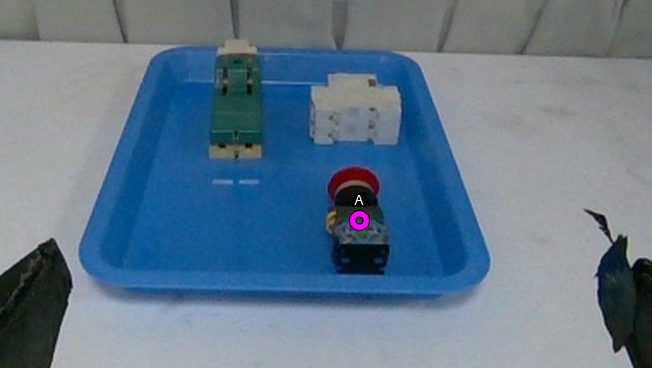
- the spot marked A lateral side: Right
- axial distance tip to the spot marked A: 281 mm
